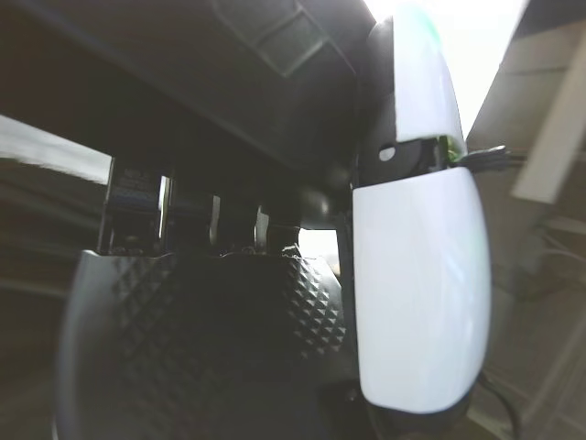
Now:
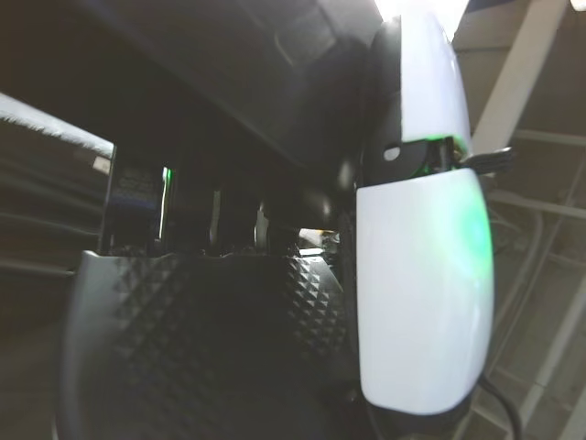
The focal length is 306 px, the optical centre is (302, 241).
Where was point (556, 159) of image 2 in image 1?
out of view
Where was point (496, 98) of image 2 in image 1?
[552, 121]
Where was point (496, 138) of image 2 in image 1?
[552, 163]
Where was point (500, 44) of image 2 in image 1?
[555, 65]
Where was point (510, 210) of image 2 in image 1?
[573, 240]
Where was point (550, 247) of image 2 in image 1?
out of view
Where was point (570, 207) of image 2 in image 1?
out of view
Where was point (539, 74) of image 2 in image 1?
out of view
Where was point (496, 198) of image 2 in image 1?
[556, 227]
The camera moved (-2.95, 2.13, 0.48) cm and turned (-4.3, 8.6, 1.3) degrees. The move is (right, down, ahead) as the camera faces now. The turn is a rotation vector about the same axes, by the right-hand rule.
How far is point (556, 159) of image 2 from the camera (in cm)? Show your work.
In image 1: out of view, so can't triangulate
Depth by eye ≈ 159.4 cm
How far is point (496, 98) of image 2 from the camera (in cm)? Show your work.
In image 1: (552, 121)
Lens distortion: too large to triangulate
Depth by eye ≈ 160.9 cm
